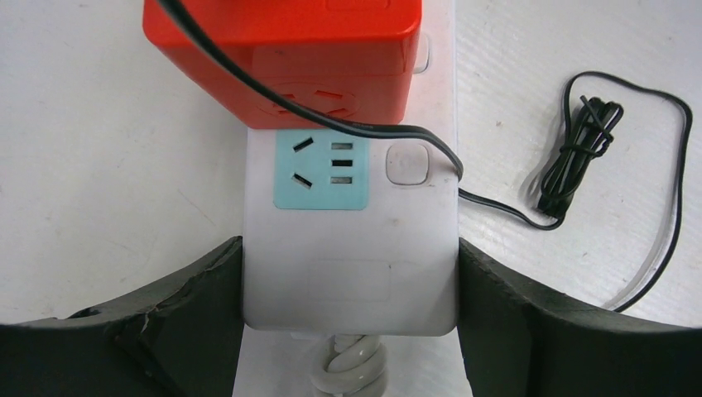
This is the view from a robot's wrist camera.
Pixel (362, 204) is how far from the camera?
It's 121 mm away.

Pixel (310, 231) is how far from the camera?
It's 121 mm away.

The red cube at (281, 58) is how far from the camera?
It's 77 mm away.

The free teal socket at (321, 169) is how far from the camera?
It's 122 mm away.

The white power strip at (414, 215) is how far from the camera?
It's 121 mm away.

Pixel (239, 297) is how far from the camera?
It's 125 mm away.

